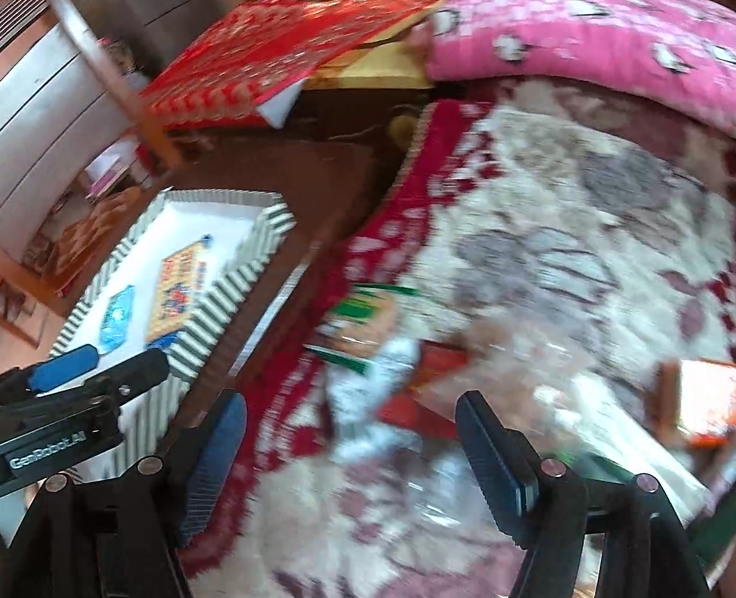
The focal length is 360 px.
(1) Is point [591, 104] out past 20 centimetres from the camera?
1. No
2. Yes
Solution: 2
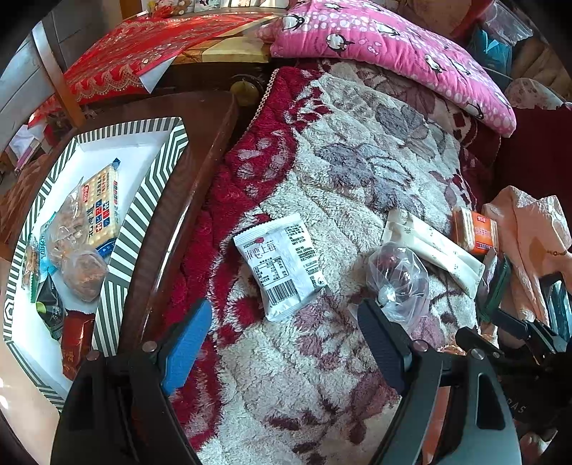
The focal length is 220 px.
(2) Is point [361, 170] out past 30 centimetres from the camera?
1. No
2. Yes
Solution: 1
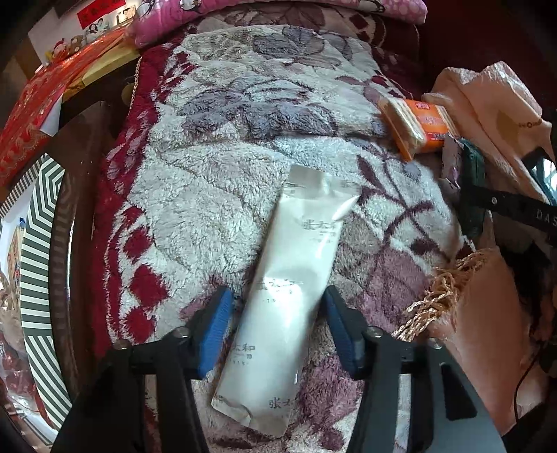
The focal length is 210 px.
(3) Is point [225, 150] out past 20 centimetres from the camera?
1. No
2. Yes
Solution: 1
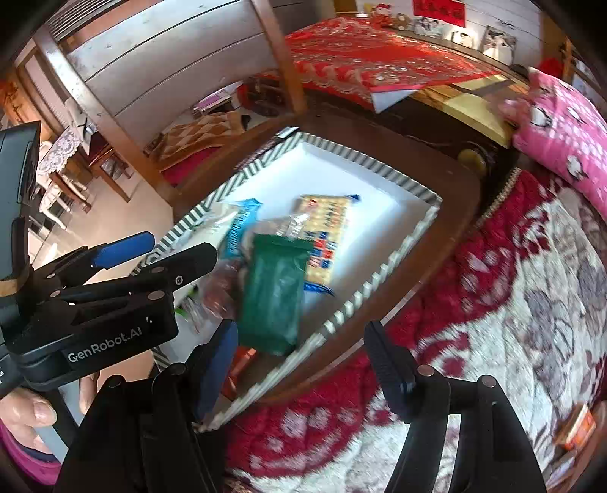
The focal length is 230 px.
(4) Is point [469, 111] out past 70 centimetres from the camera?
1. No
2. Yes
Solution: 1
